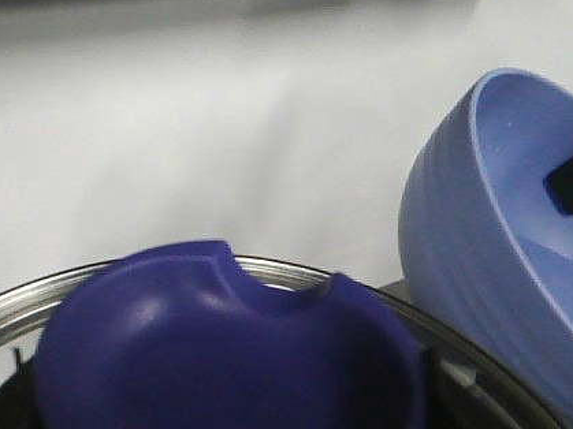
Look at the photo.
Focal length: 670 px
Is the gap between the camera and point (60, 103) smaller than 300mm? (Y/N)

N

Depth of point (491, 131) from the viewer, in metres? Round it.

0.31m

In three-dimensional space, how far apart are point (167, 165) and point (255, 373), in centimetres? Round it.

33cm

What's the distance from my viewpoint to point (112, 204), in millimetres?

413mm

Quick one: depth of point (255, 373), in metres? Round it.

0.10m

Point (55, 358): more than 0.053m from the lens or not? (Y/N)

Y

